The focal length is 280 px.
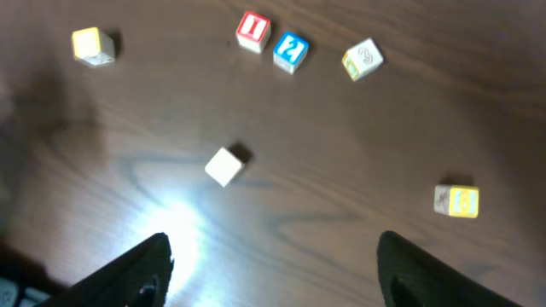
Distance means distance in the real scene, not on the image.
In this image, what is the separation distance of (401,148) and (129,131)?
33.0cm

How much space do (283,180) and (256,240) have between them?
0.078 metres

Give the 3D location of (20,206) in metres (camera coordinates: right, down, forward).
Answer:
(-0.311, 0.068, 0.341)

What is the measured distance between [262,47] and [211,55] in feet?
0.215

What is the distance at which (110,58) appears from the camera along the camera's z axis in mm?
338

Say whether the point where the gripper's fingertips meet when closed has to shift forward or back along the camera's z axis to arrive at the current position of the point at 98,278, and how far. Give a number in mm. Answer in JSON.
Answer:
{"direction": "back", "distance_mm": 31}

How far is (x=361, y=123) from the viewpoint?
33.0 centimetres

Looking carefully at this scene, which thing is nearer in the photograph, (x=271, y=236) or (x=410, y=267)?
(x=410, y=267)

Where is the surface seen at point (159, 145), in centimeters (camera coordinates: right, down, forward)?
(-13.5, -0.8, 33.8)

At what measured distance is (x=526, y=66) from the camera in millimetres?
325

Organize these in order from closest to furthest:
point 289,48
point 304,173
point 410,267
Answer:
point 410,267 < point 289,48 < point 304,173

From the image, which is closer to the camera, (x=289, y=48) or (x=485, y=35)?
(x=289, y=48)

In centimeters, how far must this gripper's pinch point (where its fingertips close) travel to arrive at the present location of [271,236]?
24.1

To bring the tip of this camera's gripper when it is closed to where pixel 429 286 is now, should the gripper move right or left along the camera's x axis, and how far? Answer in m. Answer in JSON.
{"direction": "right", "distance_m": 0.037}

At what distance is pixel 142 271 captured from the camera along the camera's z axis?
0.076 meters

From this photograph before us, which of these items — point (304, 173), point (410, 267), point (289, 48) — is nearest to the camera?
point (410, 267)

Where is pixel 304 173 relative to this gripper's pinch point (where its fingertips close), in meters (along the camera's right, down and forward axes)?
(0.041, -0.010, 0.235)

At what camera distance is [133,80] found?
1.128 ft

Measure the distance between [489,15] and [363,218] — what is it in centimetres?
28.8

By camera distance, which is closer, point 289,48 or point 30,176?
point 289,48

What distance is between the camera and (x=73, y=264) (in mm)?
335

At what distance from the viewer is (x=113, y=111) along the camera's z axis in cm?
34.3

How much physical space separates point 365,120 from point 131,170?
0.289 m

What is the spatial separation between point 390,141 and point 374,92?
2.45 inches

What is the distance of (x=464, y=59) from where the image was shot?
0.329 metres

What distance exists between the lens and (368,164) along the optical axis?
1.072ft

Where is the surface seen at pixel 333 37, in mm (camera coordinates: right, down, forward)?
(78, -141, 337)
